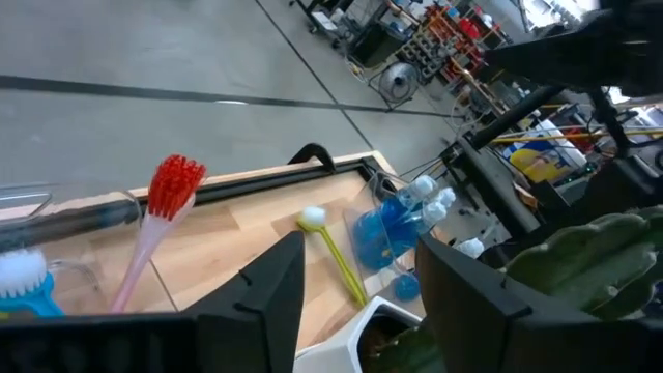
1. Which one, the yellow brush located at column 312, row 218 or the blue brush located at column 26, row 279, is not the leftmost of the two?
The yellow brush.
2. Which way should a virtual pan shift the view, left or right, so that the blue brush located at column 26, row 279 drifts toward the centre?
Left.
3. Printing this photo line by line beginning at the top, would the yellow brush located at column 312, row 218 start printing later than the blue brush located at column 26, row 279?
No.
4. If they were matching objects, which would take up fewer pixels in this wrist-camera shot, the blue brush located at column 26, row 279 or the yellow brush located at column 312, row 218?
The yellow brush.
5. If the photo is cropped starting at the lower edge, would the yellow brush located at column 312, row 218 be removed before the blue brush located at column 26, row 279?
No.
